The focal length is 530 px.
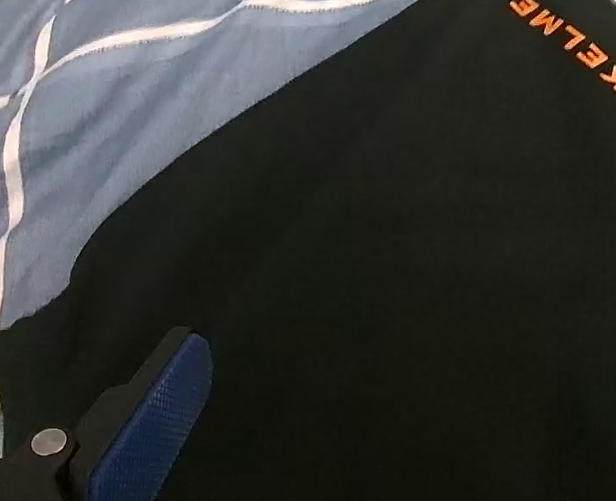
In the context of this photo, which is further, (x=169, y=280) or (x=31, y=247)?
(x=31, y=247)

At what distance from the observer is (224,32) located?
0.235 m

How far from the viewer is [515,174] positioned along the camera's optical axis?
0.171 m

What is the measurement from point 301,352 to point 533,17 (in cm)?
17.2

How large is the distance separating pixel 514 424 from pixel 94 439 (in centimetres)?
10.9

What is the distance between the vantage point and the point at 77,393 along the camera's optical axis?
0.557ft

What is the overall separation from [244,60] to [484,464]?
0.191 m

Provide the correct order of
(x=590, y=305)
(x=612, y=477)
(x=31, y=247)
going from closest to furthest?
(x=612, y=477) → (x=590, y=305) → (x=31, y=247)

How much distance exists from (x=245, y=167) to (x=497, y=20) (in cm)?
12.6

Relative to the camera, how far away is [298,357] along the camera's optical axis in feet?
0.507

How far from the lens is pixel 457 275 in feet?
0.518

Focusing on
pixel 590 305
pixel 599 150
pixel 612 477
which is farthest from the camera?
pixel 599 150

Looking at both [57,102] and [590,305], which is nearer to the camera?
[590,305]

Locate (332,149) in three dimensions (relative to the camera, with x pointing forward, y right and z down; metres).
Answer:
(0.191, 0.009, -0.037)

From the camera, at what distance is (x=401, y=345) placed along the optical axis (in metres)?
0.150

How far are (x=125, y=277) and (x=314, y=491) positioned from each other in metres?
0.098

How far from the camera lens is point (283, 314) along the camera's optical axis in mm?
162

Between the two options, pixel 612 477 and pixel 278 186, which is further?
pixel 278 186

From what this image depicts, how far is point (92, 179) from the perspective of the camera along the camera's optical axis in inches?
8.69

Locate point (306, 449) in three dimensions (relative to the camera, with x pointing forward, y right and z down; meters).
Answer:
(0.145, -0.002, 0.057)

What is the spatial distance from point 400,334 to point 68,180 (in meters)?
0.162

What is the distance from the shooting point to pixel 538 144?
0.175m

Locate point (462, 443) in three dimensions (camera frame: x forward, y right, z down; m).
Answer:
(0.136, 0.041, 0.055)
